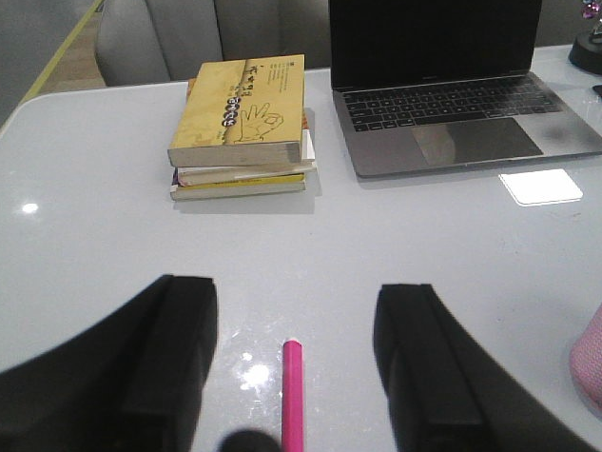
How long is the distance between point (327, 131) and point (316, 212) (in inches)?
6.36

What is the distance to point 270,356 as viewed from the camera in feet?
1.27

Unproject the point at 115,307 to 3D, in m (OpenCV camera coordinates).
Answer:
(-0.168, 0.074, 0.430)

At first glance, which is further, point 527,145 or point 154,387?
point 527,145

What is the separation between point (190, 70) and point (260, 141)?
1.896 ft

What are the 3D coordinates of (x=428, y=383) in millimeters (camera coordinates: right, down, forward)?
(21, 26, 80)

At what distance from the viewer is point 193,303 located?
0.10 meters

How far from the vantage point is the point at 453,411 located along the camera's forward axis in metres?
0.07

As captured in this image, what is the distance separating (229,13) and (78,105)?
1.305 ft

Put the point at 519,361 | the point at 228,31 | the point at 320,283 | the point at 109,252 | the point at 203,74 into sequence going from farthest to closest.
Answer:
the point at 228,31
the point at 203,74
the point at 109,252
the point at 320,283
the point at 519,361

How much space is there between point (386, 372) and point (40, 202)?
1.812 ft

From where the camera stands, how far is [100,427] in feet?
0.24

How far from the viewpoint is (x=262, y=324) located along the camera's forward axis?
1.341 feet

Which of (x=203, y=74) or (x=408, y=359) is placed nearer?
(x=408, y=359)

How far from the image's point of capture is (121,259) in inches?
18.64

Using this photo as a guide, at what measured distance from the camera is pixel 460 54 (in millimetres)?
670

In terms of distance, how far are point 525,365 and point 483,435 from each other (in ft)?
1.11

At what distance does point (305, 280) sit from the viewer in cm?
44.0

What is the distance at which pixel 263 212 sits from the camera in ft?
1.68

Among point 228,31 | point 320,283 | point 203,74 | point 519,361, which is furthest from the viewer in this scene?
point 228,31

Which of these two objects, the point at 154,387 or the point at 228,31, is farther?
the point at 228,31

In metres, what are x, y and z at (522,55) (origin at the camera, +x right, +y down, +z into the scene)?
(0.325, -0.250, 0.679)

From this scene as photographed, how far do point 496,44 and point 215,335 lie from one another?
0.69 metres
